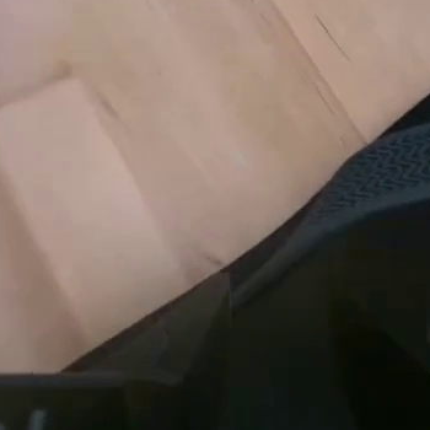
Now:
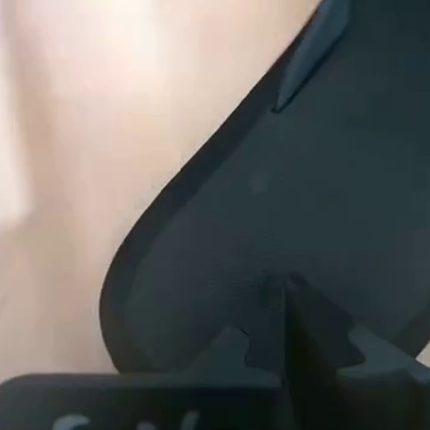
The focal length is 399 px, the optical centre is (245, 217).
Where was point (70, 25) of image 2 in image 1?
out of view
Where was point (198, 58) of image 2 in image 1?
out of view
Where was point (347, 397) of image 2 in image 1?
on the gripper
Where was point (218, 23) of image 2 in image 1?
out of view
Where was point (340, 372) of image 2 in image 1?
on the gripper
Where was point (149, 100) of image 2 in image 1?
out of view
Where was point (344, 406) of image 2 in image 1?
on the gripper
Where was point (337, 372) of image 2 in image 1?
on the gripper
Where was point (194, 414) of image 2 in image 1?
on the gripper
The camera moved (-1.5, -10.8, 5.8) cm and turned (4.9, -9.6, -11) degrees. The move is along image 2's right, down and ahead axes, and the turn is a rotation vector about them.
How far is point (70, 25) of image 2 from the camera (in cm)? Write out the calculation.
Match in image 1: out of view, so can't triangulate
Depth ≈ 15.7 cm
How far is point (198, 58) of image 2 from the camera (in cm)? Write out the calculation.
Match in image 1: out of view, so can't triangulate
Depth ≈ 15.2 cm
